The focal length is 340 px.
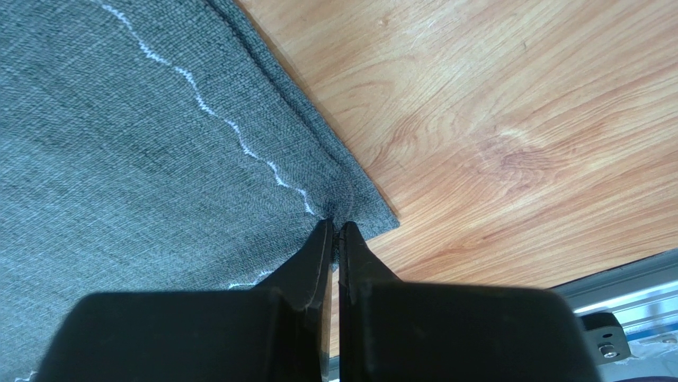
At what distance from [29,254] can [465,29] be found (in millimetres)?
225

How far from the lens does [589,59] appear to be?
11.3 cm

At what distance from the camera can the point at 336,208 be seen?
0.511 feet

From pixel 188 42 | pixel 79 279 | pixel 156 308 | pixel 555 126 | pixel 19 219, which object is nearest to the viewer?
pixel 156 308

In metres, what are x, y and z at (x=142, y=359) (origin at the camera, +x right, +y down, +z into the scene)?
(-0.017, 0.015, 0.030)

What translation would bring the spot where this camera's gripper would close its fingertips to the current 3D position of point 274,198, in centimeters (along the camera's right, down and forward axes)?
(-2.6, -1.3, 0.3)

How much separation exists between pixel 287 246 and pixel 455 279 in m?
0.102

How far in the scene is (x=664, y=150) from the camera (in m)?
0.140

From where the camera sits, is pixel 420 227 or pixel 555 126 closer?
pixel 555 126

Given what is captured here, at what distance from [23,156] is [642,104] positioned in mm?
238

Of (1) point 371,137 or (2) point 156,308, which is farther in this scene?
(1) point 371,137

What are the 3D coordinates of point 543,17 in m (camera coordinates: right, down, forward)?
(0.064, -0.053, 0.104)

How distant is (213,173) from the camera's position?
143 mm

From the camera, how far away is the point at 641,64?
11.5 cm

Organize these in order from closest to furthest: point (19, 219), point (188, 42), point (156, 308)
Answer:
point (156, 308)
point (188, 42)
point (19, 219)

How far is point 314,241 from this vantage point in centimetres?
11.7

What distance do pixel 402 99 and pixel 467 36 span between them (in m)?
0.028

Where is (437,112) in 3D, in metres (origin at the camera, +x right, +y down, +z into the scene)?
(0.038, -0.028, 0.126)

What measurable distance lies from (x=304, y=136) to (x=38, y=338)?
24.6cm

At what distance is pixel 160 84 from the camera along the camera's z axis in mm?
117

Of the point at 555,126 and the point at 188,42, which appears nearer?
the point at 188,42

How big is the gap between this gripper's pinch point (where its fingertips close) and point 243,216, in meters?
0.044

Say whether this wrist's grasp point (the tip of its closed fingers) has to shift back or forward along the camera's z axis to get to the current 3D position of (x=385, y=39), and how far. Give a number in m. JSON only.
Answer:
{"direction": "back", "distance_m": 0.041}

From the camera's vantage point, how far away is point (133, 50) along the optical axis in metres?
0.109

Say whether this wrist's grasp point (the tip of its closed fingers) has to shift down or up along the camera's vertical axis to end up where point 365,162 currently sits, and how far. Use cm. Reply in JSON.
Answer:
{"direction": "up", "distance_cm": 2.9}

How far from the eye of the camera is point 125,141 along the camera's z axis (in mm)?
132

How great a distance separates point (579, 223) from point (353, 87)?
0.450 feet
